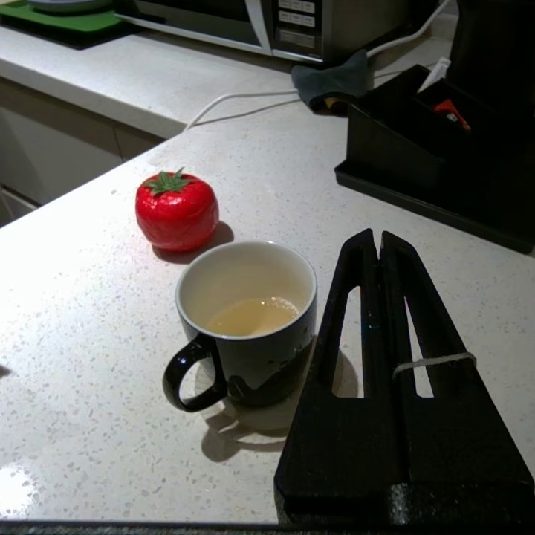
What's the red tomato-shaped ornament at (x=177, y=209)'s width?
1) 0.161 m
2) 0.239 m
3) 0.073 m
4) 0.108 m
3
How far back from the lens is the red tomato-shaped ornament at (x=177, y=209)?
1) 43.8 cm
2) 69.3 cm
1
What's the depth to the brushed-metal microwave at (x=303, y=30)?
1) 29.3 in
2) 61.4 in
1
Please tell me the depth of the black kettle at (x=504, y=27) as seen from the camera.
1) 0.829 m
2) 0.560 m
2
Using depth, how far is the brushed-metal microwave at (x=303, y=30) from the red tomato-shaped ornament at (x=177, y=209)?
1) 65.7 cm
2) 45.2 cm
2
